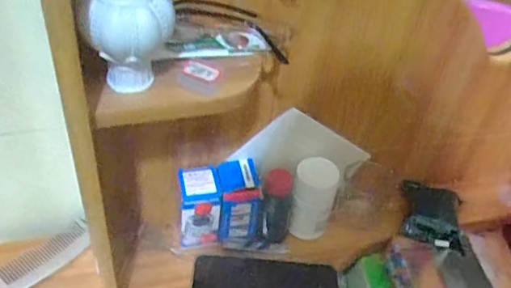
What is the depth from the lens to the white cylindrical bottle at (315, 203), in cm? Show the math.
Edges: (321, 157), (305, 239)
True span across the line of sight ≈ 9.8 cm
Span in pixels = √((321 - 305)² + (239 - 157)²) = 84 px
Focal length ≈ 530 px
Distance = focal length × true span / span in pixels = 530 × 9.8 / 84 = 61.8 cm
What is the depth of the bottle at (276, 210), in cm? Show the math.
Edges: (278, 167), (276, 243)
True span across the line of sight ≈ 8.7 cm
Span in pixels = √((278 - 276)² + (243 - 167)²) = 76 px
Distance = focal length × true span / span in pixels = 530 × 8.7 / 76 = 60.7 cm
